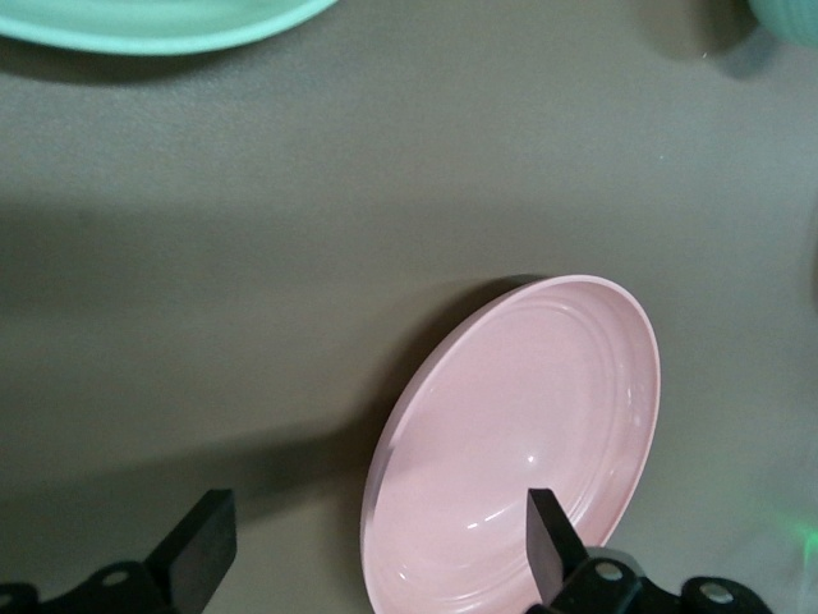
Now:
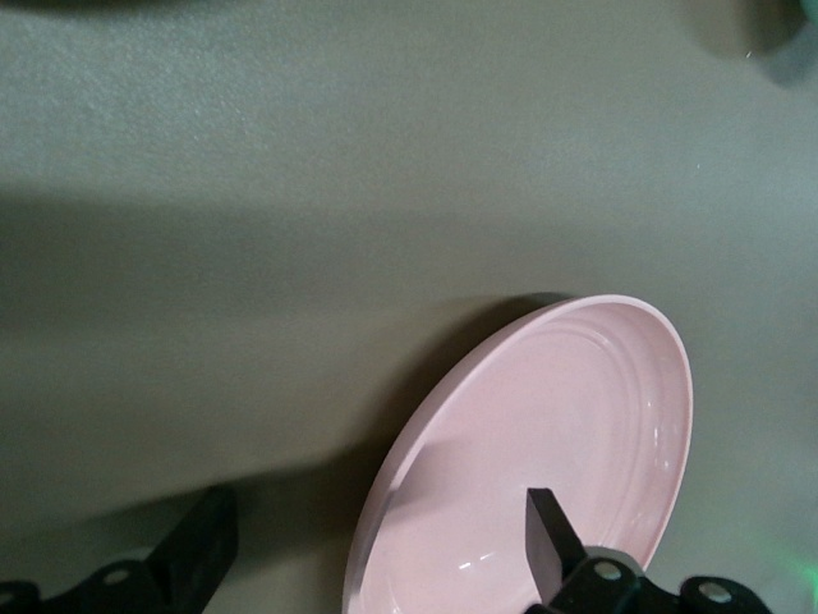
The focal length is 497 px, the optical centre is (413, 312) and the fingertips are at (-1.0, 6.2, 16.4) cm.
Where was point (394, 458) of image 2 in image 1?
[392, 423]
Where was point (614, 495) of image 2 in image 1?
[595, 449]
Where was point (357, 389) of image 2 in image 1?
[360, 365]
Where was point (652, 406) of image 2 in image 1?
[624, 370]
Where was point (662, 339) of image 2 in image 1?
[628, 312]
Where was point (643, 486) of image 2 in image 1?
[620, 440]
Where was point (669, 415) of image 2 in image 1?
[639, 378]
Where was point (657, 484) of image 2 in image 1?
[632, 437]
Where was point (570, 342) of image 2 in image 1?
[547, 316]
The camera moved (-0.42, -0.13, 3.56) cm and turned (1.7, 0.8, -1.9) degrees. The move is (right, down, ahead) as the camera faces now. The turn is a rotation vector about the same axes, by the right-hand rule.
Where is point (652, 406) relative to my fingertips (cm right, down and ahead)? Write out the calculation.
Same point in image 1: (624, 370)
Lens distortion: small
With the camera's turn undone = (624, 370) rotated by (-1.7, -0.8, 1.9) degrees = (614, 391)
Disparity in x = 614 - 652 = -38 px
Pixels from centre = 614 - 413 = 201 px
Depth = (focal length * move right - pixels from centre * move ahead) / disparity = (497 * (-0.42) - 201 * 3.56) / (-38) = (-208.74 - 715.56) / (-38) = -924.3 / (-38) = 24.3 cm
Right of the camera = (x - centre x) * depth / focal length = (652 - 413) * 24.3 / 497 = 11.7 cm
Down from the camera = (y - centre y) * depth / focal length = (406 - 312) * 24.3 / 497 = 4.6 cm
From the fingertips = (right, down, depth) - fingertips = (11.7, 4.6, 24.3) - (-1.0, 6.2, 16.4) = (12.7, -1.6, 7.9) cm
Would closing now pinch that exact spot? no
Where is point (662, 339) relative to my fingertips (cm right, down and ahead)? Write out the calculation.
Same point in image 1: (628, 312)
Lens distortion: small
With the camera's turn undone = (628, 312) rotated by (-1.7, -0.8, 1.9) degrees = (620, 334)
Disparity in x = 620 - 662 = -42 px
Pixels from centre = 620 - 413 = 207 px
Depth = (focal length * move right - pixels from centre * move ahead) / disparity = (497 * (-0.42) - 207 * 3.56) / (-42) = (-208.74 - 736.92) / (-42) = -945.66 / (-42) = 22.5 cm
Right of the camera = (x - centre x) * depth / focal length = (662 - 413) * 22.5 / 497 = 11.3 cm
Down from the camera = (y - centre y) * depth / focal length = (339 - 312) * 22.5 / 497 = 1.2 cm
From the fingertips = (right, down, depth) - fingertips = (11.3, 1.2, 22.5) - (-1.0, 6.2, 16.4) = (12.3, -5.0, 6.1) cm
Would closing now pinch that exact spot? no
